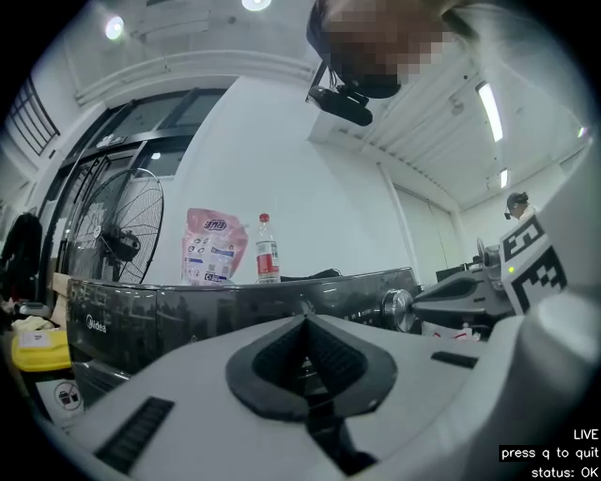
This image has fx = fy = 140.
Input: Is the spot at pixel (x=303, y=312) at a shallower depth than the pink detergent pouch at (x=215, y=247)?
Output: Yes.
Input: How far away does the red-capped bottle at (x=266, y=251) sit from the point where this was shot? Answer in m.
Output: 0.39 meters.
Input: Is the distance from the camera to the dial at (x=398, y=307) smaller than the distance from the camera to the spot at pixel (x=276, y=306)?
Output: No.
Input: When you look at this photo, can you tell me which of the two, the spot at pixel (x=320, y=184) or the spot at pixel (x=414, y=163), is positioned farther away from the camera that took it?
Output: The spot at pixel (x=414, y=163).
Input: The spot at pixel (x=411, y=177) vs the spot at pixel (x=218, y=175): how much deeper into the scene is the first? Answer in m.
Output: 1.20 meters.
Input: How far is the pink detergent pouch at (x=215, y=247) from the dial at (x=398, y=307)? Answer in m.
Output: 0.45 meters.
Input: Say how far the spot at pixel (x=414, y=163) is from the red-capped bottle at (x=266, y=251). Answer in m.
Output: 3.09 meters.
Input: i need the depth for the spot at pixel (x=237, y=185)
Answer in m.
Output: 0.96 meters.
